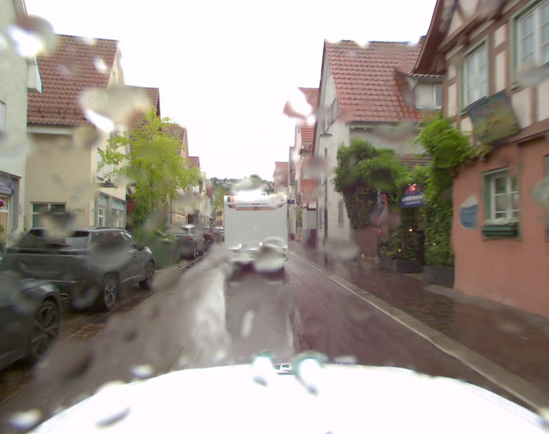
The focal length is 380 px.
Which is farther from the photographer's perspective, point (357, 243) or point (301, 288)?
point (357, 243)

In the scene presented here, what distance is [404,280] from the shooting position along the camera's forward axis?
385 inches

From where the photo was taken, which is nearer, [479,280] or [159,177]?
[479,280]

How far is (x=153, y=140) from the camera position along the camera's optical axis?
45.0 feet

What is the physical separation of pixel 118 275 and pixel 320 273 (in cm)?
658

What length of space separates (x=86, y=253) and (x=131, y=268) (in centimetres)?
179

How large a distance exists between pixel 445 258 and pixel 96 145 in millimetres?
16514

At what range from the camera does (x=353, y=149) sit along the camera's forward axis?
45.2ft

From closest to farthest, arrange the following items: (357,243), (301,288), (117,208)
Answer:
(301,288) < (357,243) < (117,208)

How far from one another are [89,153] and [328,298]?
1438 cm

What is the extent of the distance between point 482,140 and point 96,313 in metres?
7.59

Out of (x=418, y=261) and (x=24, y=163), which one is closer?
(x=418, y=261)

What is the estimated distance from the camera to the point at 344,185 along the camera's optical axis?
45.0 feet

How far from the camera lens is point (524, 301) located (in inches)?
246

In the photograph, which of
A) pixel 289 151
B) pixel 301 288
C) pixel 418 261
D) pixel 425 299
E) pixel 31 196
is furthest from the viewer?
pixel 289 151

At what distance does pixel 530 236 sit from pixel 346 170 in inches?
312

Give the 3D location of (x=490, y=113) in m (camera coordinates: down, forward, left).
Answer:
(-1.79, 6.52, -3.80)

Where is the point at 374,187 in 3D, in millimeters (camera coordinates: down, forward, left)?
(-965, 12548, -3378)

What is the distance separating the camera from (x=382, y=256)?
12578 mm

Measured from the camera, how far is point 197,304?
7.80m

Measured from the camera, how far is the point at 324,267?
43.4ft

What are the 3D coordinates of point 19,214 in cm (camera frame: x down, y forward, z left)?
(-9, 1291, 847)

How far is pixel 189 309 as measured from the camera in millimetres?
7226
